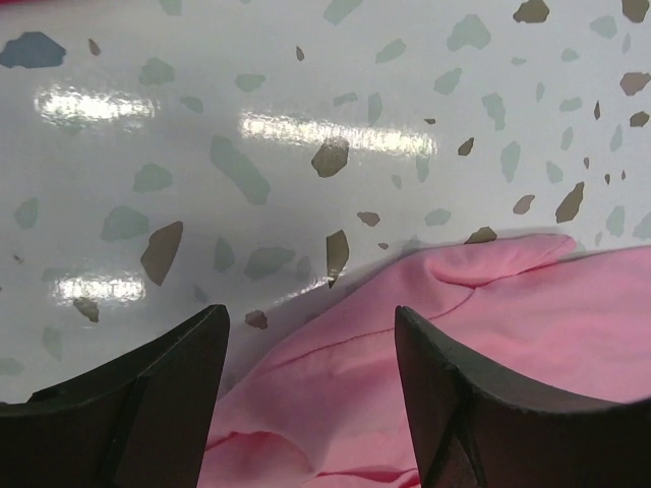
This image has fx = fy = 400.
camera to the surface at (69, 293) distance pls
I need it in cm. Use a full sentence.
The camera is separated from the surface at (69, 293) by 15.2 cm.
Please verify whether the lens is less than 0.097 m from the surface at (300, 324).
no
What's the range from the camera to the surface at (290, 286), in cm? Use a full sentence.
Relative to the camera, the surface at (290, 286) sits at a depth of 17.9 cm.
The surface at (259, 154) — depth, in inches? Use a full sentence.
Relative to the camera, the surface at (259, 154) sits at a depth of 6.3 in.
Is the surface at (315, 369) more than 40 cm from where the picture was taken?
no
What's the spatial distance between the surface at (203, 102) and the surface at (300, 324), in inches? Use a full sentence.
The distance separating the surface at (203, 102) and the surface at (300, 324) is roughly 4.1 in.
